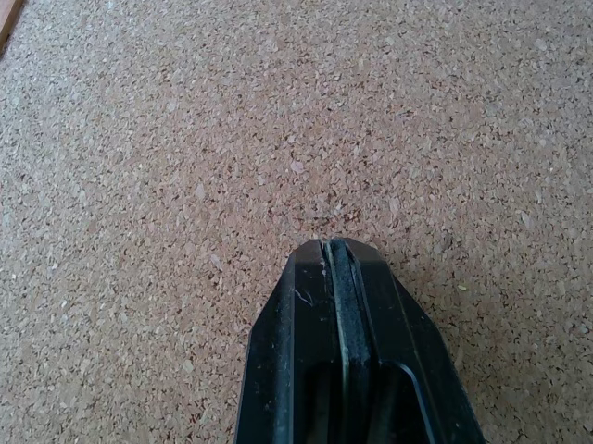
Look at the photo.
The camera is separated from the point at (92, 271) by 0.119 m.
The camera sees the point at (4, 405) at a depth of 0.110 m.
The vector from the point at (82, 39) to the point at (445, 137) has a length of 0.155 m.
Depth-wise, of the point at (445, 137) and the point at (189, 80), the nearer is the point at (445, 137).
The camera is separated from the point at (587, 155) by 0.101 m.
